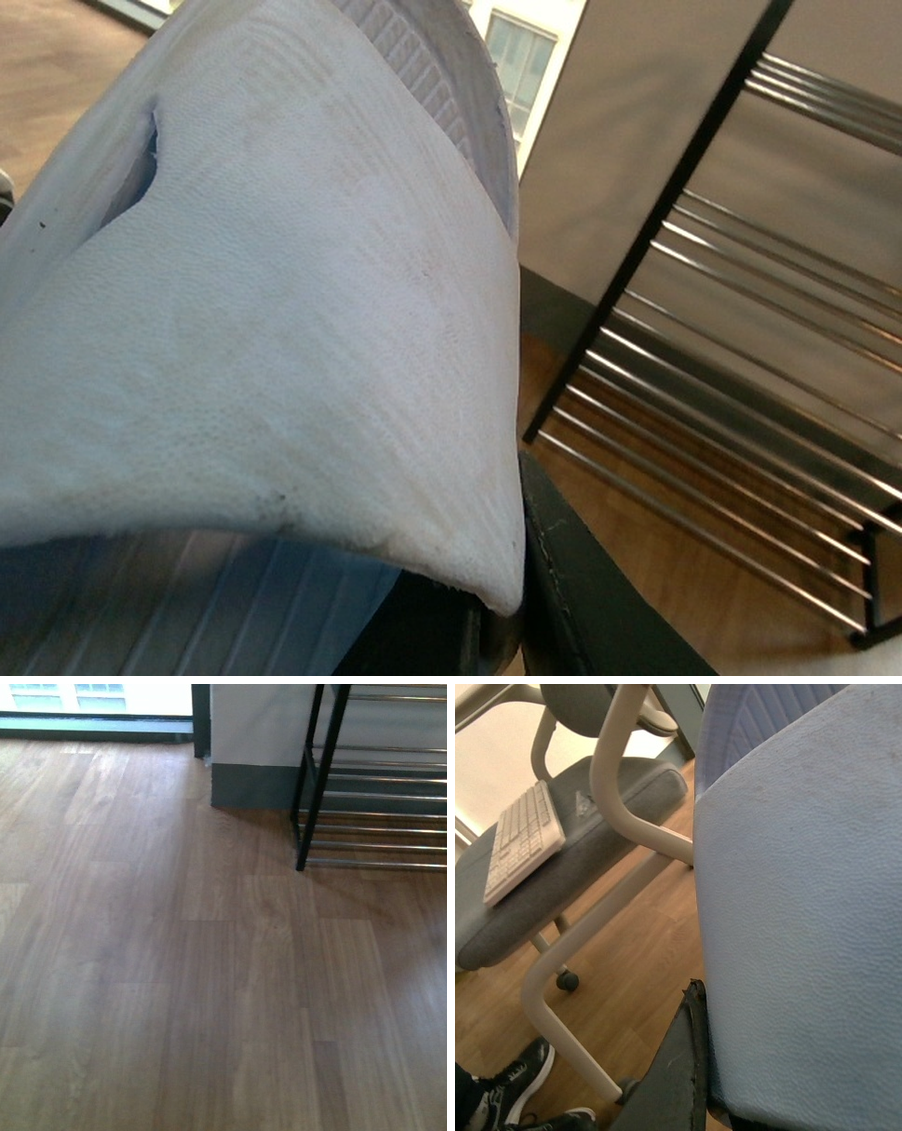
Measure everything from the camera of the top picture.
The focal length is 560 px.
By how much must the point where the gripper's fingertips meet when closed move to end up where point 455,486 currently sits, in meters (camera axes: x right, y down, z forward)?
(-0.007, -0.006, -0.035)

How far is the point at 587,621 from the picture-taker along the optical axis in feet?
0.20

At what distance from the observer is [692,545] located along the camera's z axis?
708 millimetres

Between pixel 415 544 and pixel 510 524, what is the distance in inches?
0.71

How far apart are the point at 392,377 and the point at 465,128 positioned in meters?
0.08

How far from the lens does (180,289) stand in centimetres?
6.2

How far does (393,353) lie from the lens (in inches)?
2.50

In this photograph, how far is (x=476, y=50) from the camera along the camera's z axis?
4.59 inches

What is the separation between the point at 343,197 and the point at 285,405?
1.15 inches

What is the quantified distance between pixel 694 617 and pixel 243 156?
0.74 m

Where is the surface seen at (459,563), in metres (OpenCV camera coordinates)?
(0.001, 0.025, 0.065)

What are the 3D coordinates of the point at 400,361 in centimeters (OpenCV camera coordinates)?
(-0.6, 0.2, 6.4)

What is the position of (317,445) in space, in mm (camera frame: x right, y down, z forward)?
(-14, 10, 57)

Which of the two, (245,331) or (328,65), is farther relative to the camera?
(328,65)

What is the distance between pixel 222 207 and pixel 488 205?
0.05 meters

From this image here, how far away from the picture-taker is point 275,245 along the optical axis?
6.5 cm

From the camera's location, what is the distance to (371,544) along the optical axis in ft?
0.19

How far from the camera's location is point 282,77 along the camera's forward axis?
0.08 metres

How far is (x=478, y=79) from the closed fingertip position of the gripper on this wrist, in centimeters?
8.0

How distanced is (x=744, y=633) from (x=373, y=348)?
0.77 m

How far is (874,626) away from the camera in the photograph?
67.5cm

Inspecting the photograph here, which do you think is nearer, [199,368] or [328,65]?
[199,368]
